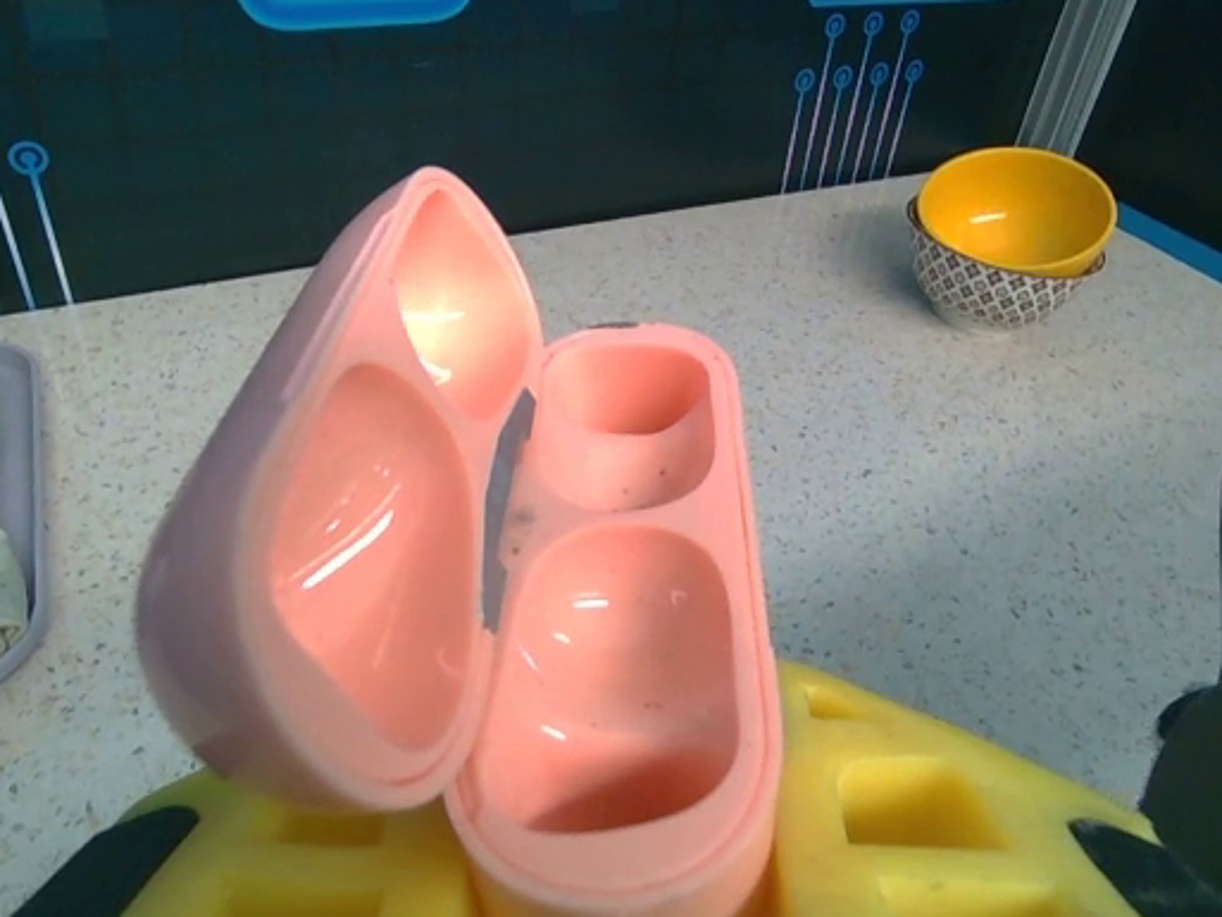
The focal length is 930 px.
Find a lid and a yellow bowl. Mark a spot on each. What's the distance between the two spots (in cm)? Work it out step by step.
Lid: pixel (318, 644), depth ≈ 5.4 cm
Yellow bowl: pixel (1027, 210), depth ≈ 58.7 cm
Difference across the image ≈ 30.4 cm
Depth difference = 58.7 − 5.4 = 53.3 cm
Total distance = √(difference across the image² + depth difference²) = √(30.4² + 53.3²) = 61.4 cm
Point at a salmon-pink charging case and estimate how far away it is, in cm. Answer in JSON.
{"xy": [560, 672], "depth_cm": 6.5}
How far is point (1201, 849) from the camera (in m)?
0.111
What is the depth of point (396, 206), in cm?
7.5
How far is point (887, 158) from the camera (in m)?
0.774
